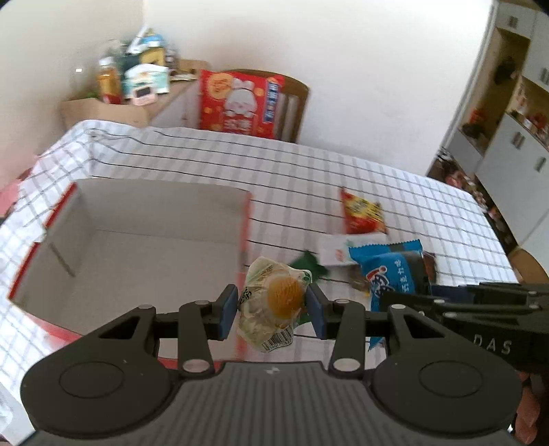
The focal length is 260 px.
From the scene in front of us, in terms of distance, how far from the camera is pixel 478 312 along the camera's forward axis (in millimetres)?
97

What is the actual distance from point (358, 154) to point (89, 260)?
4.251 ft

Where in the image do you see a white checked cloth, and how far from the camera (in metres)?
(309, 172), 0.556 metres

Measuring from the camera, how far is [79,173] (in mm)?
443

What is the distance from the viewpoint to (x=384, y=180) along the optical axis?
22.97 inches

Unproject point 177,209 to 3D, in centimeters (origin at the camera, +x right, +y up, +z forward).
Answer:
(-13.3, 2.7, 34.7)

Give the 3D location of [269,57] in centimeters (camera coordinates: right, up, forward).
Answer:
(-1.0, 76.4, 95.9)

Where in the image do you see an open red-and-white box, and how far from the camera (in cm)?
[137, 220], 35.7 cm

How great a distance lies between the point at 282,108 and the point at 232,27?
45.5 cm

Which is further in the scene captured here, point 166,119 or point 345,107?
point 345,107

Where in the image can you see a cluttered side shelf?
(130, 86)

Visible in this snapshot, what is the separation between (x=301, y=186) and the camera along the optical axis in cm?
51.9

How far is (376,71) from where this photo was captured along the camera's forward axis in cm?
94.6

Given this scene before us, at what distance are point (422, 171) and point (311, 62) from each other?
0.89 m

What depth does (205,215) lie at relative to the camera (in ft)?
1.16

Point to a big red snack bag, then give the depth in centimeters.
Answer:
(240, 103), 98.1 centimeters

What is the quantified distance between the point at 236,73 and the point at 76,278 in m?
0.98

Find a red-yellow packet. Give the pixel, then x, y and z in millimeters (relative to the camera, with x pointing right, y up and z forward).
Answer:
[362, 213], at (148, 26, 404)

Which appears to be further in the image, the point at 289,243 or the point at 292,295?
the point at 289,243

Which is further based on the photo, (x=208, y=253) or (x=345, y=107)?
(x=345, y=107)

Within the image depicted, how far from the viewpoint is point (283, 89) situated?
1.02 m

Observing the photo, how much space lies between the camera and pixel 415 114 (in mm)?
1067
